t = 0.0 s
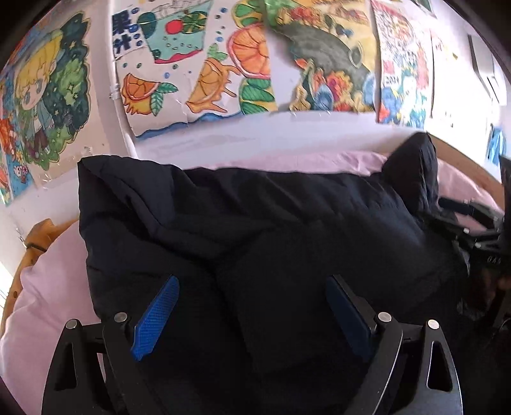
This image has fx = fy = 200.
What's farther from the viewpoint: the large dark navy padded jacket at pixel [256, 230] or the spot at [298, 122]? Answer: The spot at [298, 122]
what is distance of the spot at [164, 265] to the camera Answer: 119 millimeters
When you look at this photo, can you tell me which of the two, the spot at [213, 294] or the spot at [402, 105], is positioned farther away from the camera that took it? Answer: The spot at [402, 105]
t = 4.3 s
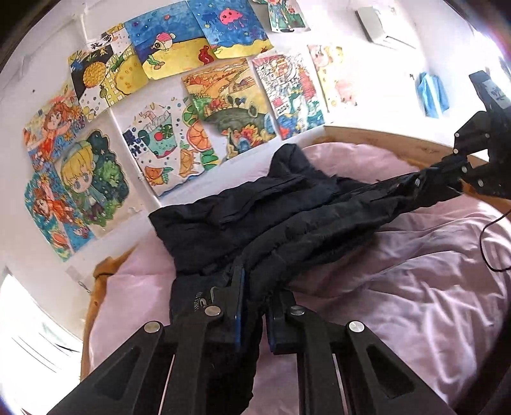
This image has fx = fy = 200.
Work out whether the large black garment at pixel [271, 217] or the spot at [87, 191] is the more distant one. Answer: The spot at [87, 191]
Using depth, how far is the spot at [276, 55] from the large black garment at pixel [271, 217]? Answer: 682 millimeters
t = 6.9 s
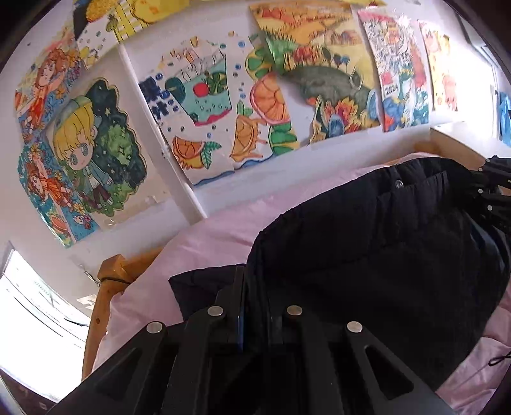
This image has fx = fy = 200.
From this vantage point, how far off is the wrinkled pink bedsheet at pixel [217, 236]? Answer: 373 millimeters
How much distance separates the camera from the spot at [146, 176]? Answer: 379 millimeters
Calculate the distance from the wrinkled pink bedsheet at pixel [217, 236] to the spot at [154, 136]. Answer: 245 millimeters
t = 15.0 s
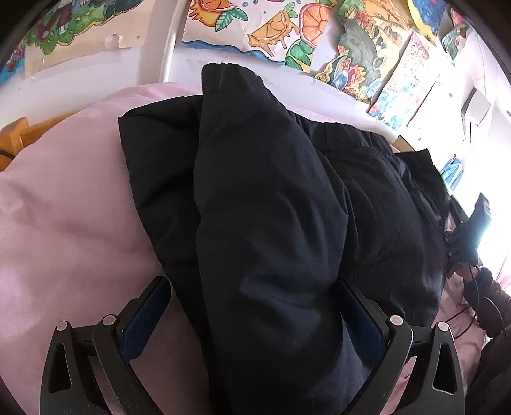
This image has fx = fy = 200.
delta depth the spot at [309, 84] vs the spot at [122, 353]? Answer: 289 millimeters
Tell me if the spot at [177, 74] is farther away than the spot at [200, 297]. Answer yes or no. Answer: Yes
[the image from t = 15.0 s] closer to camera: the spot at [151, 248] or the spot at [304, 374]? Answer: The spot at [304, 374]
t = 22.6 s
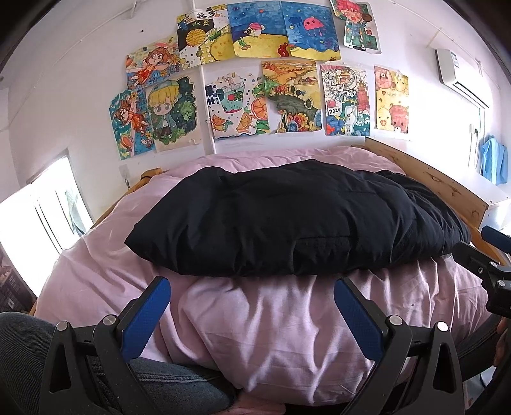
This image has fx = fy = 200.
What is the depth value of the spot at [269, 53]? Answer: 617 millimeters
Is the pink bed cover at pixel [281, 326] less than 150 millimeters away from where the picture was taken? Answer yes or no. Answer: No
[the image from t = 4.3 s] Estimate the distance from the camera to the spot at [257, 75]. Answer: 595 millimeters
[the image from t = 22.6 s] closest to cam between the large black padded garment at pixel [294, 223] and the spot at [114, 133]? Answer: The large black padded garment at pixel [294, 223]
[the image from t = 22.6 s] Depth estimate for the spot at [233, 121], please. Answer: 768 millimeters
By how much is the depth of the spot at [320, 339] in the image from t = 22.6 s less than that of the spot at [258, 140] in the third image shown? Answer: 206 millimeters
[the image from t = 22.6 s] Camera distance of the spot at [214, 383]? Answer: 173 millimeters
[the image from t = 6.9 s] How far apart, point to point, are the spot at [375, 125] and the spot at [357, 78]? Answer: 141 millimeters
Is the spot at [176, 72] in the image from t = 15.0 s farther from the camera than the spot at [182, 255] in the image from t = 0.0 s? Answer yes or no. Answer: Yes
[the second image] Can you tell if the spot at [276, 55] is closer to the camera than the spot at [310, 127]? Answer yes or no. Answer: Yes
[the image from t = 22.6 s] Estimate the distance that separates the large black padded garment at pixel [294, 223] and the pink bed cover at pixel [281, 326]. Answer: 111 millimeters
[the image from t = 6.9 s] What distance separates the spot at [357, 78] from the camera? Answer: 324 millimeters
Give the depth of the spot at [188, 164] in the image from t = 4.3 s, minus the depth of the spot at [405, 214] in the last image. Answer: 443 millimeters
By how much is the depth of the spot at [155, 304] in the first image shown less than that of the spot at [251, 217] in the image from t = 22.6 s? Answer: 126 millimeters
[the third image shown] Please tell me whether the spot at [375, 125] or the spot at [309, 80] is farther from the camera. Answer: The spot at [375, 125]
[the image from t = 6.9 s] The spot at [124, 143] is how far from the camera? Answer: 329 millimeters
